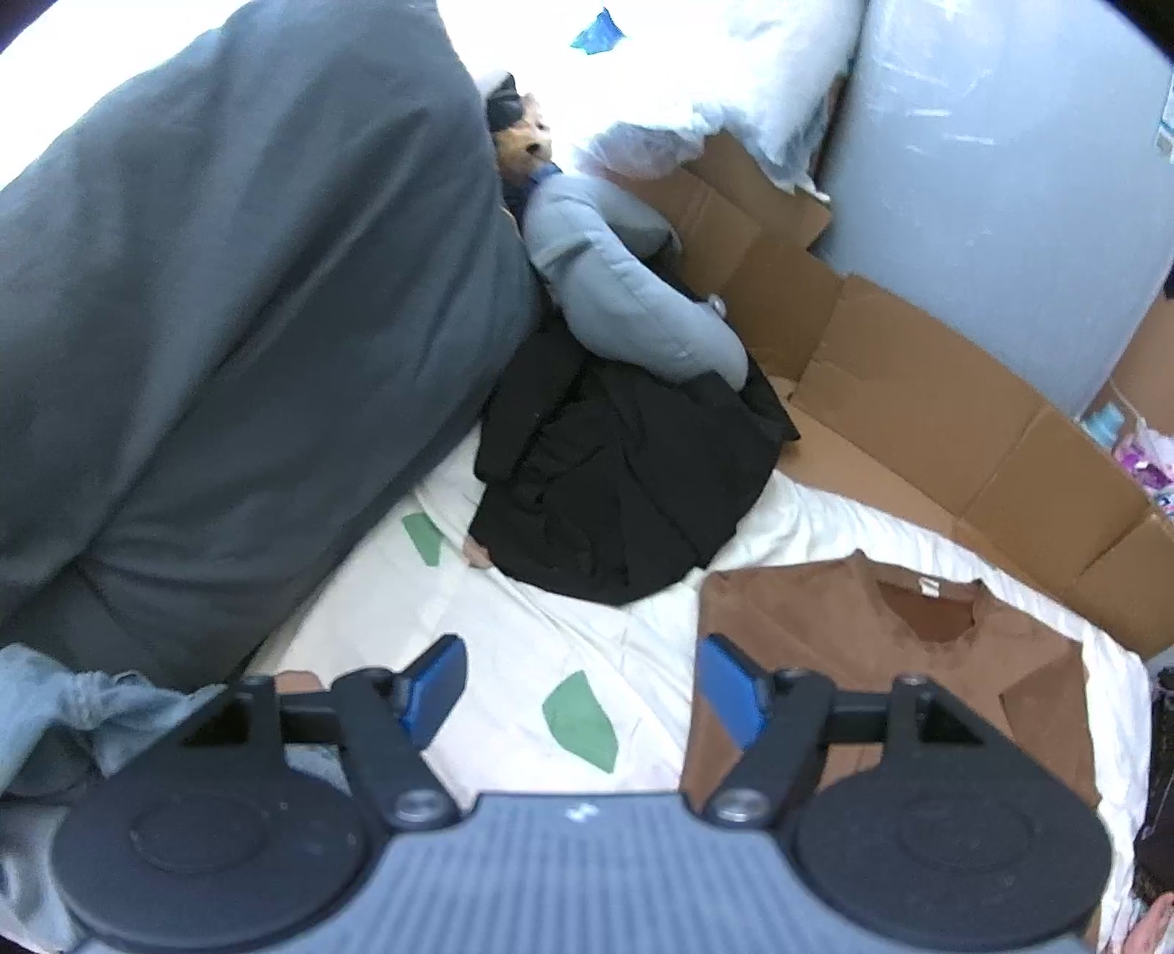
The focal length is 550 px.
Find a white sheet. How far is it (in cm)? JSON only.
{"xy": [385, 604], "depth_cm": 42.9}
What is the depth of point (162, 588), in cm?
29.3
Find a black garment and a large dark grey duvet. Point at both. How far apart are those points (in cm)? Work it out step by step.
Black garment: at (617, 475), depth ≈ 44.9 cm
Large dark grey duvet: at (266, 289), depth ≈ 27.7 cm
Gap across the image ≈ 25.1 cm
Depth gap = 44.9 - 27.7 = 17.2 cm
Total distance = √(gap across the image² + depth gap²) = √(25.1² + 17.2²) = 30.4 cm
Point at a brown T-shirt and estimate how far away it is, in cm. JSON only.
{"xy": [858, 621], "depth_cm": 46.7}
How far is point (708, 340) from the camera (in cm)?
46.1
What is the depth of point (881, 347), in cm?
55.4
